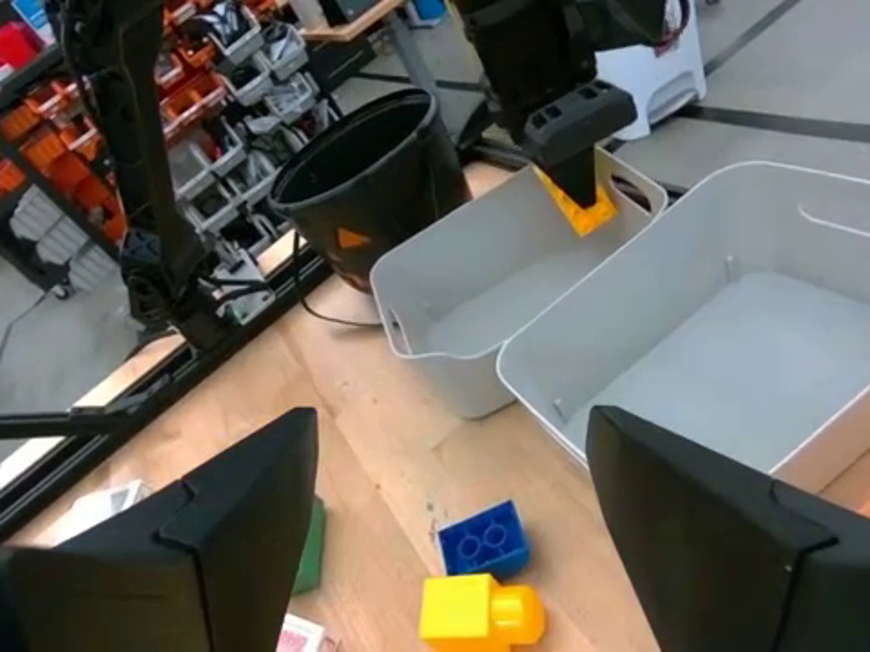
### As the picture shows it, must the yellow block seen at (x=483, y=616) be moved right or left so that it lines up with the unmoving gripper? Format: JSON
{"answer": "left"}

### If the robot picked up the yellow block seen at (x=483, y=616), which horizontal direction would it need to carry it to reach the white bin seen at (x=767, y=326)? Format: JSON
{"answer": "right"}

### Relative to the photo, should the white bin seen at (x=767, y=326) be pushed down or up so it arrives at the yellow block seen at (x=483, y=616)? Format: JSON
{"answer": "down"}

